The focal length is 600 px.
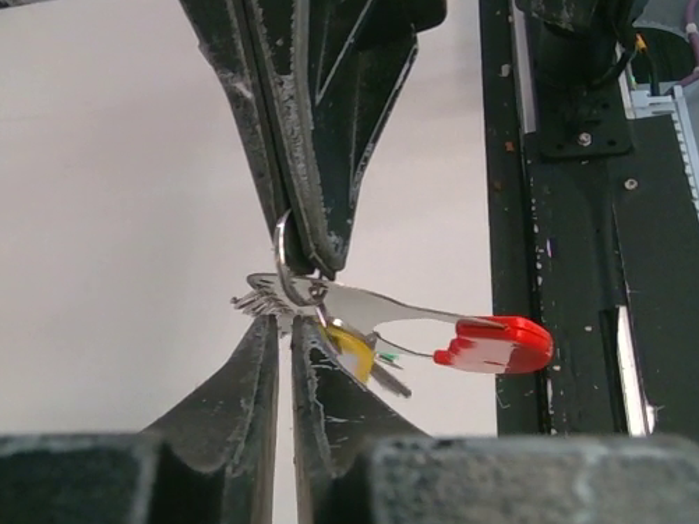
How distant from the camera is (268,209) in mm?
133

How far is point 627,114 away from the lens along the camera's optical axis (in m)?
0.53

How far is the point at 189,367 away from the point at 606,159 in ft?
1.28

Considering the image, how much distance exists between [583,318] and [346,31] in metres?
0.37

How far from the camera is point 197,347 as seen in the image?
508 mm

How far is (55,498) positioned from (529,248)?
499mm

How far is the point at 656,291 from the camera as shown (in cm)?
45.8

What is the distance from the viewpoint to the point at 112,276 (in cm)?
55.9

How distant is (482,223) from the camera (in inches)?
20.31

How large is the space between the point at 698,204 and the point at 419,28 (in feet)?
1.30

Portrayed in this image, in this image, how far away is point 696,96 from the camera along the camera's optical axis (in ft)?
1.74

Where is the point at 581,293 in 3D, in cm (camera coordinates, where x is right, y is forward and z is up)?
(17.2, 46.9, -2.4)

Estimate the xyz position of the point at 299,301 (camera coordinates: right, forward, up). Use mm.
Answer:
(-12, 140, -9)

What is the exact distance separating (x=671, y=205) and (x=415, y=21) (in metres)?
0.39

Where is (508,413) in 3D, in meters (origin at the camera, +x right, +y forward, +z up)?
(0.113, 0.446, -0.109)

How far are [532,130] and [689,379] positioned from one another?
0.788 feet

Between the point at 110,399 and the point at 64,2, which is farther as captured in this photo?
the point at 64,2

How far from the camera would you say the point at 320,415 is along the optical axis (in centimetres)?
8.6

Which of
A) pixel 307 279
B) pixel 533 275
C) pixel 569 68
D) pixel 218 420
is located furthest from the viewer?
pixel 569 68

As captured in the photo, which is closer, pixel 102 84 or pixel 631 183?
pixel 631 183

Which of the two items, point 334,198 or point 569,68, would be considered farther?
point 569,68

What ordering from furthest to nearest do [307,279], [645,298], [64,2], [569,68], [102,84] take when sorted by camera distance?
[64,2], [102,84], [569,68], [645,298], [307,279]

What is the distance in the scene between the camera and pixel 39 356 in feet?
1.75
